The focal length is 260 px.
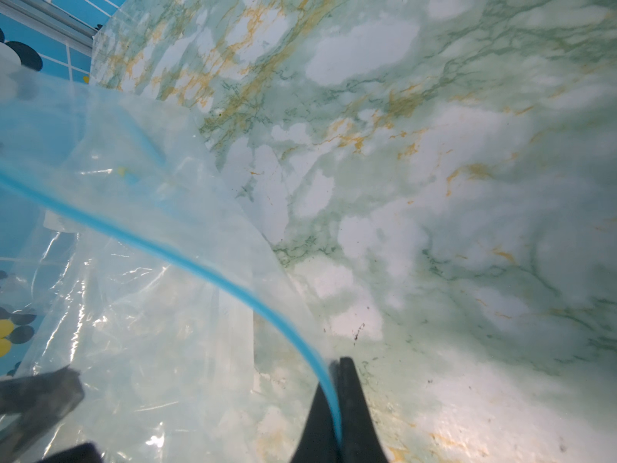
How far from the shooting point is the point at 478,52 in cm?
13.6

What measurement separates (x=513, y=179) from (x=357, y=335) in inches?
4.69

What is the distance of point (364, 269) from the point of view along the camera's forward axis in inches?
6.45

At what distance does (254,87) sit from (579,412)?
29.1cm

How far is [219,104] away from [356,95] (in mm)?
156

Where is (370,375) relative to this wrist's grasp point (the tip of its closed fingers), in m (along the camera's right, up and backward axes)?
(0.030, -0.033, -0.061)

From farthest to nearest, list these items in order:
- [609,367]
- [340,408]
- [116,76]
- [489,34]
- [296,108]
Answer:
[116,76] > [296,108] > [489,34] > [609,367] > [340,408]

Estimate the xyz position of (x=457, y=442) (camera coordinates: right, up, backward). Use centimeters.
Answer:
(7.6, -10.0, -12.8)

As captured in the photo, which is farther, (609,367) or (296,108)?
(296,108)

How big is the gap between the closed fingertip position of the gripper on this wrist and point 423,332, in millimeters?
72

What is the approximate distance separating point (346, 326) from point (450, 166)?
0.365 feet

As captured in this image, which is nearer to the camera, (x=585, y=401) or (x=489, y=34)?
(x=585, y=401)

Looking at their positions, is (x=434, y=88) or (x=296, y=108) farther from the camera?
(x=296, y=108)

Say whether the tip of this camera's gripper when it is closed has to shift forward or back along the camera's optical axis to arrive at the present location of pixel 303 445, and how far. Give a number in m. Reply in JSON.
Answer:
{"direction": "back", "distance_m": 0.036}

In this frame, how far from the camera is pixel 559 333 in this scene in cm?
10.8

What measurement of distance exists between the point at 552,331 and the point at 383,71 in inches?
6.51

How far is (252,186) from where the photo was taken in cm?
22.9

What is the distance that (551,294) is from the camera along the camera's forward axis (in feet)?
0.363

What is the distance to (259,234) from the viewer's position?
0.720 ft

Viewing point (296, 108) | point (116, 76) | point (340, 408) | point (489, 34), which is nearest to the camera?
point (340, 408)

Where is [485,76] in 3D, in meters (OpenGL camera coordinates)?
(0.097, 0.079, -0.133)

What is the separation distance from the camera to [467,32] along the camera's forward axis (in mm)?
140

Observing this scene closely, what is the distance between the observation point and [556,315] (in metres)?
0.109

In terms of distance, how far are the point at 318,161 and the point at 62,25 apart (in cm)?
64.0

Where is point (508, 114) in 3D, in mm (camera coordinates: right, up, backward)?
(104, 57, -126)

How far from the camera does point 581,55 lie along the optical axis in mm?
110

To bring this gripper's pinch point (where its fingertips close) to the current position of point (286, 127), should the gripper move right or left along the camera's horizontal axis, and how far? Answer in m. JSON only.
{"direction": "left", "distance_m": 0.026}
